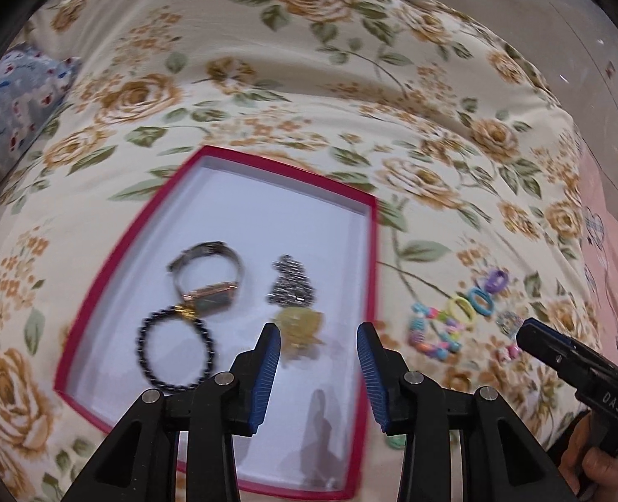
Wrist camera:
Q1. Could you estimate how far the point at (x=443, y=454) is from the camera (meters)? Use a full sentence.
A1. The distance between the lens and the point at (x=443, y=454) is 0.040 meters.

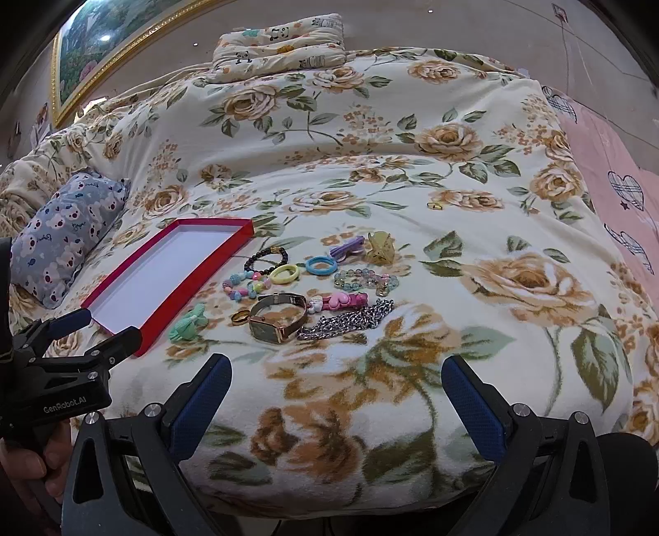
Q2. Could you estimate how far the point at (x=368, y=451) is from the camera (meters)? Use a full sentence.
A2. The distance between the lens and the point at (x=368, y=451) is 0.146 meters.

